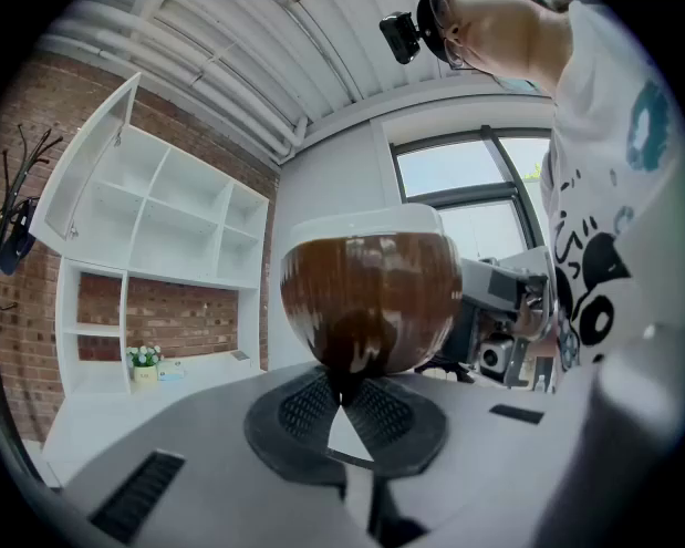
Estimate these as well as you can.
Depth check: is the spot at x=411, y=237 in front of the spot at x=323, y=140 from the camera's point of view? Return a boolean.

True

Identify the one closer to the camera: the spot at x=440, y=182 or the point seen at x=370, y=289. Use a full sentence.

Between the spot at x=440, y=182 and the point seen at x=370, y=289, the one more in the foreground is the point seen at x=370, y=289.

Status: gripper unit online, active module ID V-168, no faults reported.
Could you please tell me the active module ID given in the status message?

The active module ID is V-168.

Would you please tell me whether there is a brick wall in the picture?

Yes, there is.

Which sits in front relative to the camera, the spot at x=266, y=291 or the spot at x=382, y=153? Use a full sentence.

In the depth comparison of the spot at x=266, y=291 and the spot at x=382, y=153, the closer one is the spot at x=382, y=153.

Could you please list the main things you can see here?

I can see a brown and white rounded object held in a dark gripper, white shelves, a brick wall, a small potted plant, a window and a person in a white printed shirt.

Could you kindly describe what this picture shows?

A wide-angle view shows a dark gripper holding a glossy brown and white rounded object in a bright room with a brick wall, white shelving and a person standing at the right.

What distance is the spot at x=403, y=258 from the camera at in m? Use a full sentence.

Relative to the camera, the spot at x=403, y=258 sits at a depth of 0.07 meters.

